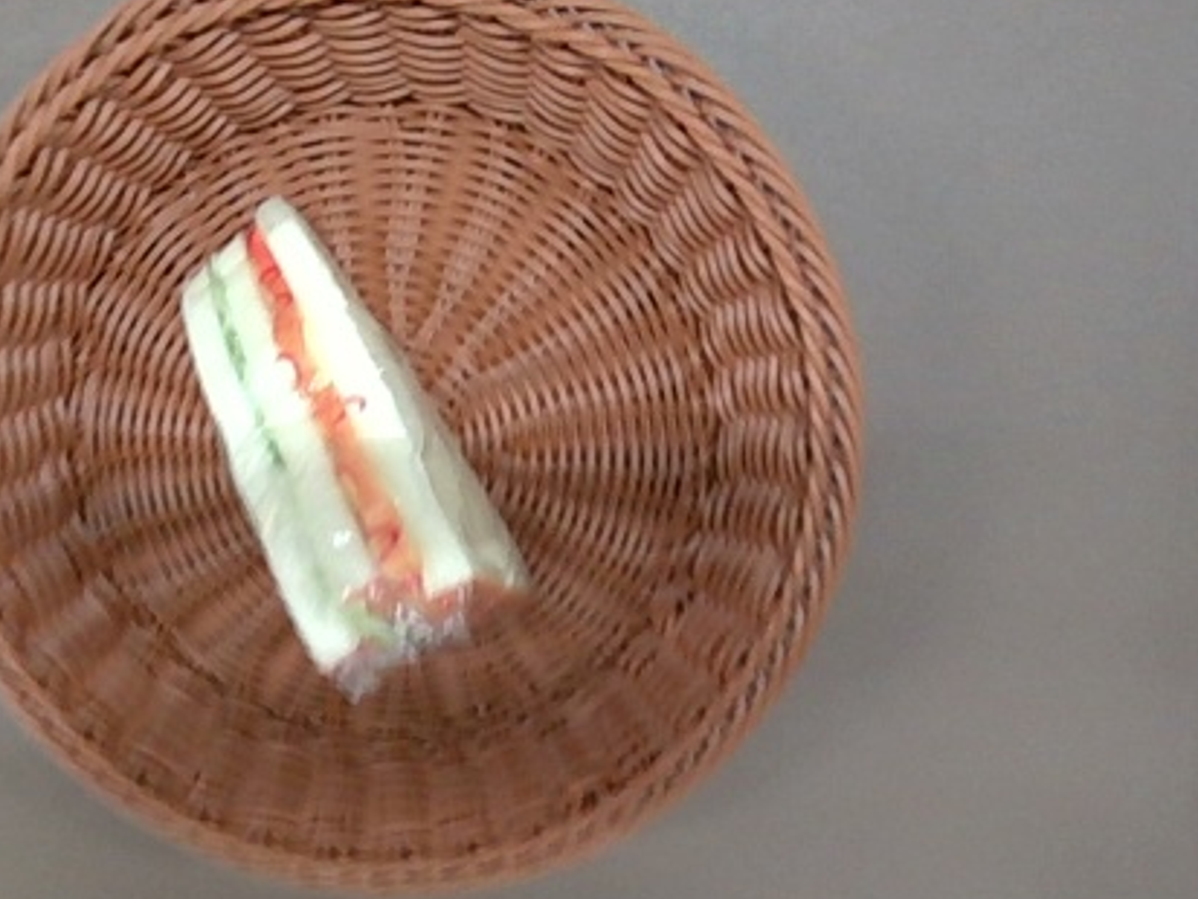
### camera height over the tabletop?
The camera is at 15.5 inches.

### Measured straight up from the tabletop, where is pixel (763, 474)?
Its height is 1.4 inches.

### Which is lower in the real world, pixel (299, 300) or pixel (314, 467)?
Pixel (299, 300) is lower.

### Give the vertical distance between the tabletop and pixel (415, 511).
Its height is 4.6 inches.

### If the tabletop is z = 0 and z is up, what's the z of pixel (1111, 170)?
Its height is 0.0 inches.

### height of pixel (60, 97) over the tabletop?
It's 2.3 inches up.

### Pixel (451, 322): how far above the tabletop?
It's 0.8 inches up.

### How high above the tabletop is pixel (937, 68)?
Its height is 0.0 inches.

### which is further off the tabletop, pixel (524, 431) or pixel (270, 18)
Pixel (270, 18) is higher.

